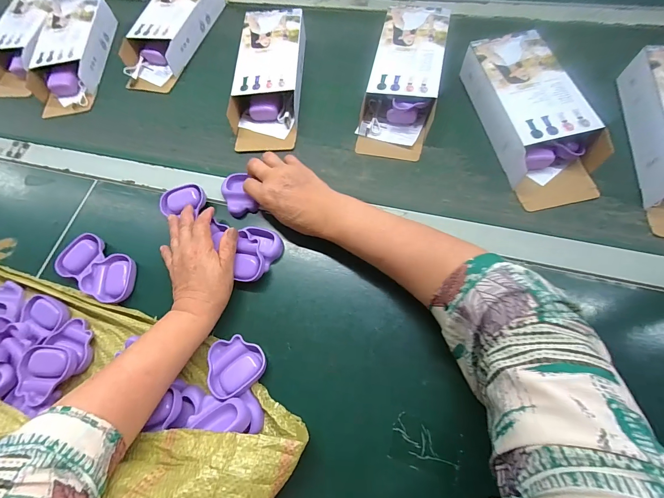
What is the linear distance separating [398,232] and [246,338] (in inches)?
8.47

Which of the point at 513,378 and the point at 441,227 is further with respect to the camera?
the point at 441,227

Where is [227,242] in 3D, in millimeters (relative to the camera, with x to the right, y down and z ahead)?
(-127, -7, 382)

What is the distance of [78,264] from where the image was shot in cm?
42.4

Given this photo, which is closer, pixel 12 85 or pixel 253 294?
pixel 253 294

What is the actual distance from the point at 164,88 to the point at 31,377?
0.468 metres

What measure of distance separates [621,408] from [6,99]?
959 mm

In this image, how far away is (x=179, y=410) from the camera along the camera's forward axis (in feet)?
1.089

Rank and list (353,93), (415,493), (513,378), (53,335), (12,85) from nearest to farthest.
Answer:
1. (513,378)
2. (415,493)
3. (53,335)
4. (353,93)
5. (12,85)

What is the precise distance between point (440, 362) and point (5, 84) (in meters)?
0.887

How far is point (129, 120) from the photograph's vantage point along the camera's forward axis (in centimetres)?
52.9

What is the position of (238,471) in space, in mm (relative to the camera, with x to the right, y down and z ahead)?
(-79, 187, 265)

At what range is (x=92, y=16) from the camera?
1.884 feet

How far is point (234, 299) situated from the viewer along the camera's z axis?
398mm

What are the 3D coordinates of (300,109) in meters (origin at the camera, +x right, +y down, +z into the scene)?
(-0.050, -0.222, 0.500)

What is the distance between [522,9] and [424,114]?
0.874 feet

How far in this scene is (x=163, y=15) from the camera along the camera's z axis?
1.793ft

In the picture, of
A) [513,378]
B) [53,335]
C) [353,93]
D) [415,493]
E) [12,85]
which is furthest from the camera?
[12,85]

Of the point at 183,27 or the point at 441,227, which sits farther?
the point at 183,27

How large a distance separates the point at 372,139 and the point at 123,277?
390 millimetres

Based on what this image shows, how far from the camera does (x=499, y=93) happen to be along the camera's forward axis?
0.401 meters

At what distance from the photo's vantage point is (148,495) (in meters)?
0.261

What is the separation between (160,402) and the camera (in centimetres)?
32.6
